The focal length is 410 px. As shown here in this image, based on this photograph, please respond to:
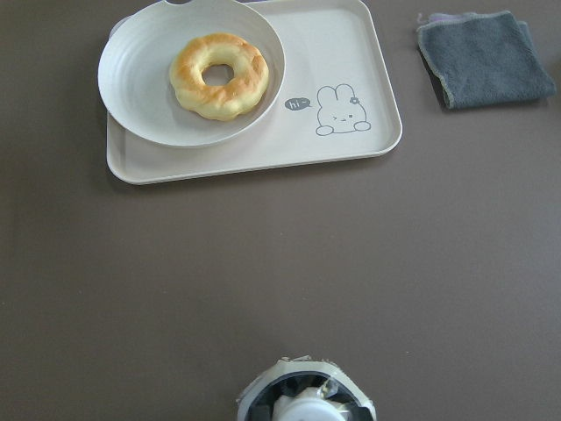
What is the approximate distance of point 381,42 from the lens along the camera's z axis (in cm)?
48.4

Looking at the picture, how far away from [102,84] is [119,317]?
23.8 centimetres

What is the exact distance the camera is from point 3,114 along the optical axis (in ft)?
1.460

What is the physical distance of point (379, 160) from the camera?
42.8 cm

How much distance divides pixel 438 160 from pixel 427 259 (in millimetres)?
110

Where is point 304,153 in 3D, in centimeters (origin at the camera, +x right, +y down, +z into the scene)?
(2.5, -6.3, 42.9)

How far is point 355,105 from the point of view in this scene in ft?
1.478

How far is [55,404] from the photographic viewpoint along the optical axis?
34.3 centimetres

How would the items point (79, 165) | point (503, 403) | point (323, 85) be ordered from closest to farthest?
1. point (503, 403)
2. point (79, 165)
3. point (323, 85)

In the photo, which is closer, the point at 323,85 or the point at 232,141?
the point at 232,141

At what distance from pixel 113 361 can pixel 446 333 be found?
11.66 inches

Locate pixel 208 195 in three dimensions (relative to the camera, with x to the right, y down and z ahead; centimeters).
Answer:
(-7.4, -1.8, 41.3)

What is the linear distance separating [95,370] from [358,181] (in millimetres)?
301

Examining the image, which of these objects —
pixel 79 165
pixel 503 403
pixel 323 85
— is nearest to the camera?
pixel 503 403

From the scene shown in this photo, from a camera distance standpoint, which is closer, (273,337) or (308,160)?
(273,337)

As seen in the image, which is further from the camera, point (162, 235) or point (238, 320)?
point (162, 235)

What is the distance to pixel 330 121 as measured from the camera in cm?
44.3

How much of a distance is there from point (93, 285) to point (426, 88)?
16.01 inches

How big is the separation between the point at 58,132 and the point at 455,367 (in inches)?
18.02

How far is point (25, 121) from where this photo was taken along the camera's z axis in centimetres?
44.2

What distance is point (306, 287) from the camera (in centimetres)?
38.1

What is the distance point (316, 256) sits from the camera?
391 millimetres

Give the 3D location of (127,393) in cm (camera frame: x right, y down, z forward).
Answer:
(-13.1, 15.4, 34.7)
